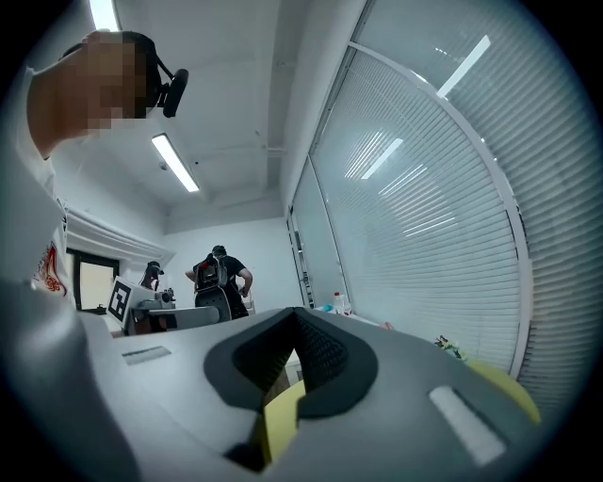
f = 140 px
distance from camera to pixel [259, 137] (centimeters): 202.6
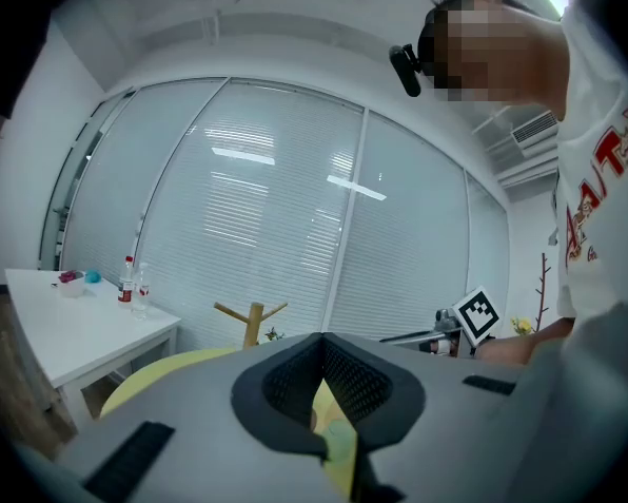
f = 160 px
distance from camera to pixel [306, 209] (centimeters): 80.0
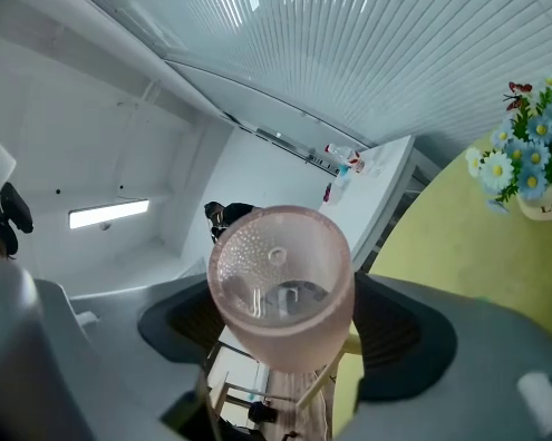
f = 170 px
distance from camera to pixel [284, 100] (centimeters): 81.3
